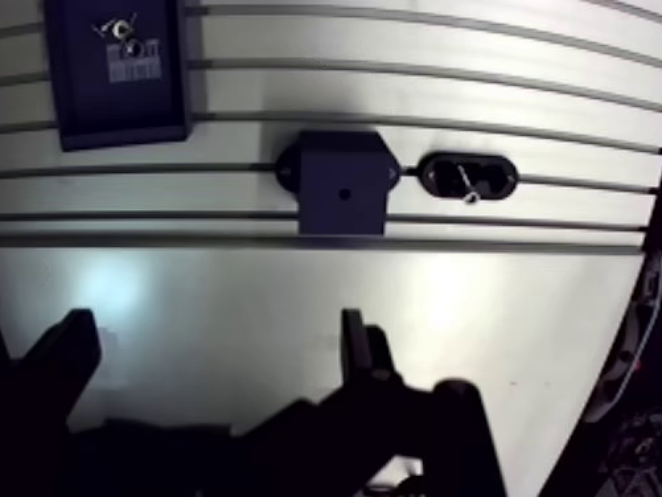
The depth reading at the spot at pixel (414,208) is 50.6 cm.
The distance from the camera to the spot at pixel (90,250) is 48.8 cm.
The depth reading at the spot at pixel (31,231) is 48.4 cm.
